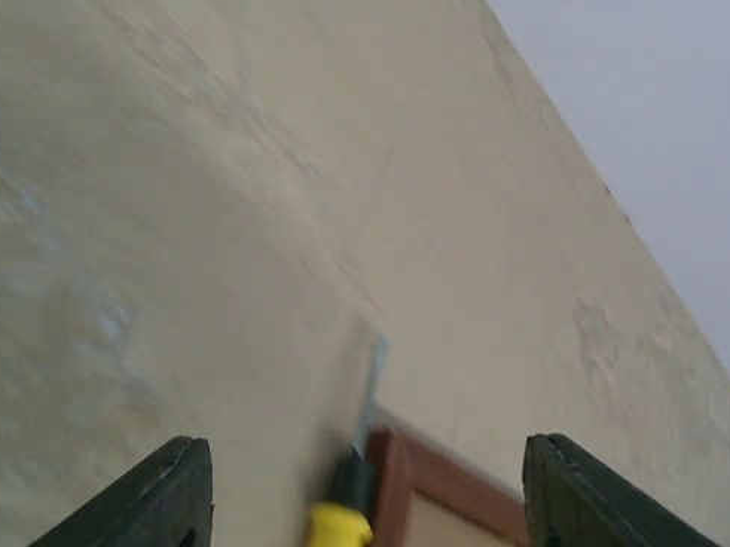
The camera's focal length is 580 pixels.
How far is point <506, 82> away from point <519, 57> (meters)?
0.050 meters
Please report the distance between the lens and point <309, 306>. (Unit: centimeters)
21.4 centimeters
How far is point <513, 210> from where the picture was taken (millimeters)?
360 millimeters
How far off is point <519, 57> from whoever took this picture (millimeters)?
446 millimeters
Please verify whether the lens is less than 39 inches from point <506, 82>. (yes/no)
yes
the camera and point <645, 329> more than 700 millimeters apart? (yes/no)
no
